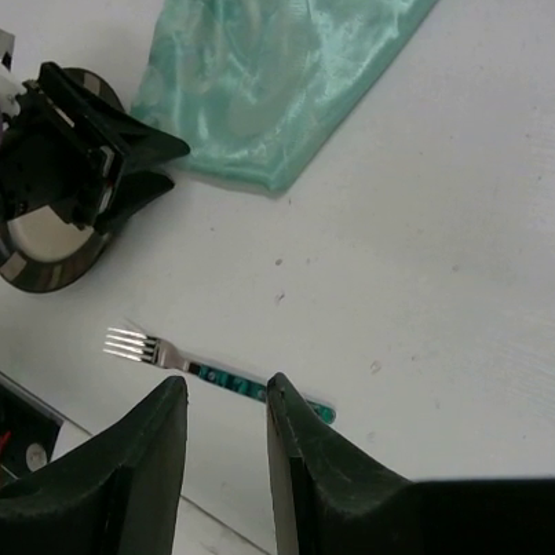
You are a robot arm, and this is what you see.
Sideways move to line up with the green cloth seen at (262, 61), please.
a) right 2.1 cm
b) left 2.1 cm
Answer: a)
does the gripper need to shift left to line up with the fork
a) No
b) Yes
Answer: b)
How far away along the pointing direction is the green cloth from the gripper fingertips?
a) 18.7 cm
b) 34.8 cm
Answer: b)
How far in front of the tool tip does the fork sit along the approach axis, ignoring sideways offset?
a) 14.5 cm
b) 20.8 cm
Answer: b)
